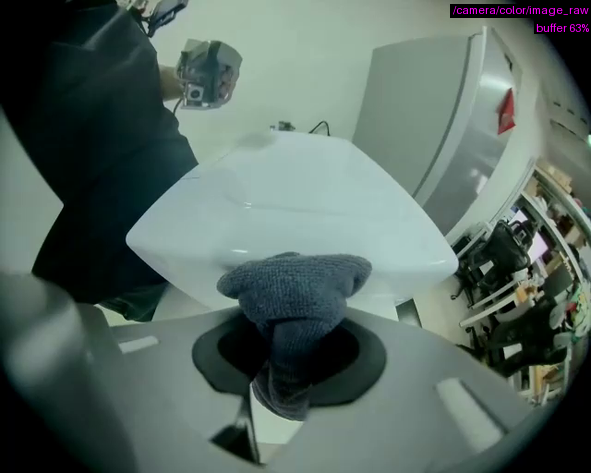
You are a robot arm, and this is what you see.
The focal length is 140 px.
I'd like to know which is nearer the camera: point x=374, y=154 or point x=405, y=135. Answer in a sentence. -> Looking at point x=374, y=154 and point x=405, y=135, what sits nearer the lens is point x=405, y=135.
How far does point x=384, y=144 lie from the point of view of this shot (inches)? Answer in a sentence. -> The z-distance from the camera to point x=384, y=144 is 17.1 inches.
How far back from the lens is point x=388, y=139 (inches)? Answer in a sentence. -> Point x=388, y=139 lies at roughly 16.1 inches from the camera.
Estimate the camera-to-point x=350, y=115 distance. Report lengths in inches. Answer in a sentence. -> Relative to the camera, point x=350, y=115 sits at a depth of 24.3 inches.
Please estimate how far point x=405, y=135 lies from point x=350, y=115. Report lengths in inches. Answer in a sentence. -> The distance separating point x=405, y=135 and point x=350, y=115 is roughly 17.5 inches.
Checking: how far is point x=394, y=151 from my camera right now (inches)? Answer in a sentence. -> Measured from the camera, point x=394, y=151 is 15.5 inches away.
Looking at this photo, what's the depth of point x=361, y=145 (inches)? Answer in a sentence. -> In this image, the depth of point x=361, y=145 is roughly 22.4 inches.
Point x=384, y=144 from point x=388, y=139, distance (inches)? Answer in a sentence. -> From point x=384, y=144 to point x=388, y=139 it is 1.0 inches.
